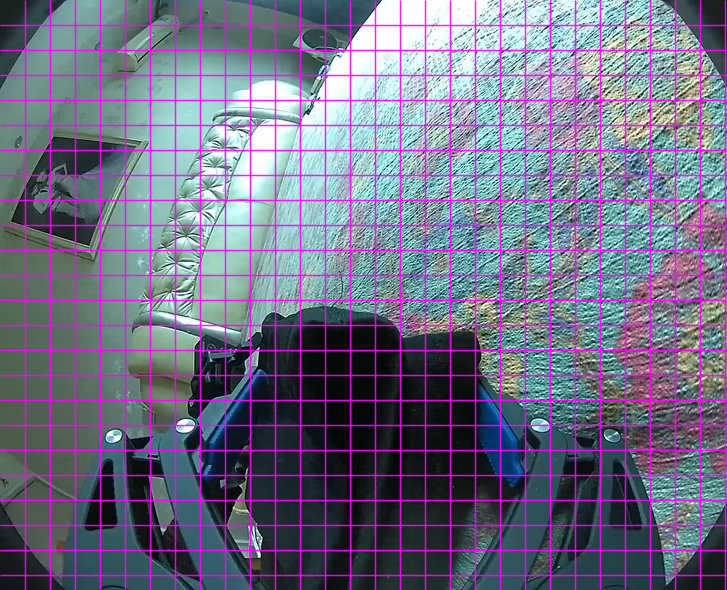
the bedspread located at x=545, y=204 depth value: 0.101 m
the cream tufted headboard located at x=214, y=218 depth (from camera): 1.227 m
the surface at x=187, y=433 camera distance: 0.064 m
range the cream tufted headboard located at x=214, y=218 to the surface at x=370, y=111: 1.154 m
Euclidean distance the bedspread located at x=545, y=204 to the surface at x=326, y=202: 0.410 m
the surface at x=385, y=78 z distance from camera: 0.350 m
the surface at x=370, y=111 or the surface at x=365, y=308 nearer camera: The surface at x=365, y=308
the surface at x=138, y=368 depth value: 0.999 m
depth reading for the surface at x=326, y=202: 0.462 m
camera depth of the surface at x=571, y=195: 0.088 m
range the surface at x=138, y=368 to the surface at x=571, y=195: 1.561 m
